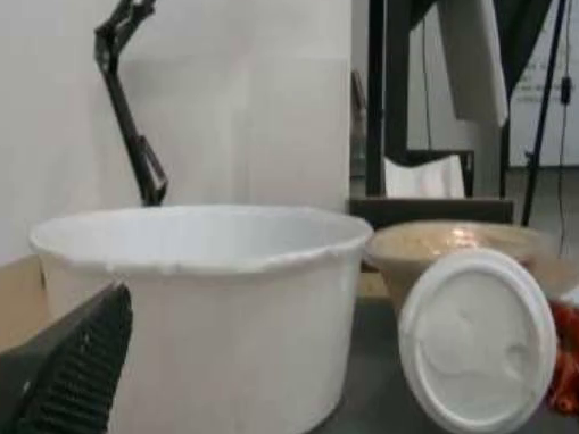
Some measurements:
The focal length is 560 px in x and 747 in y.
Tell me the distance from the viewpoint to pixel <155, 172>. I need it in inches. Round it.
29 in.
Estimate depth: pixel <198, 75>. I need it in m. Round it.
0.85 m.
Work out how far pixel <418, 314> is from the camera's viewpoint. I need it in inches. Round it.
12 in.
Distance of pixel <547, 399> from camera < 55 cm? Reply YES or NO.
YES.
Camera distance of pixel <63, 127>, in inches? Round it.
34 in.
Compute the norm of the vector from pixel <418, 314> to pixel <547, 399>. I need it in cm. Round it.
12 cm.
